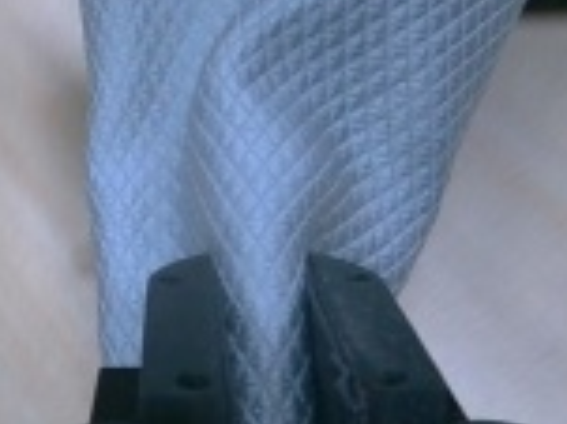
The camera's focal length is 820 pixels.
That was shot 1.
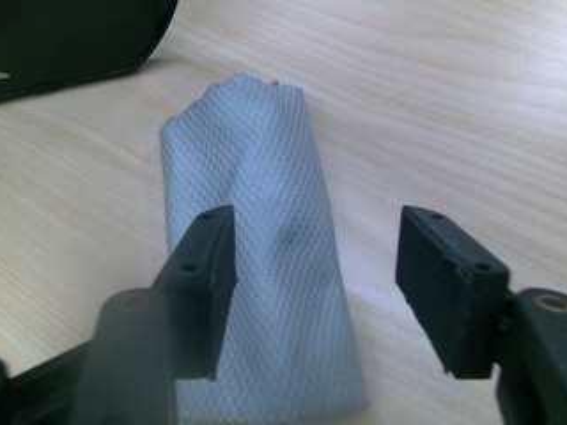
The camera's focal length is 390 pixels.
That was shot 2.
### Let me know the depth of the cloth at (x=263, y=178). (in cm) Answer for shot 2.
15.1

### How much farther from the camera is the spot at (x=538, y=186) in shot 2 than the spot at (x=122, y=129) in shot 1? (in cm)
5.9

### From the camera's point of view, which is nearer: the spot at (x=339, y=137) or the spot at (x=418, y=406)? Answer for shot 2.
spot at (x=418, y=406)

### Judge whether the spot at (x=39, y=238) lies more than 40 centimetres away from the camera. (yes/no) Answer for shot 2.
no

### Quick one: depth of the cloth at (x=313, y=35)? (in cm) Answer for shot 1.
9.8

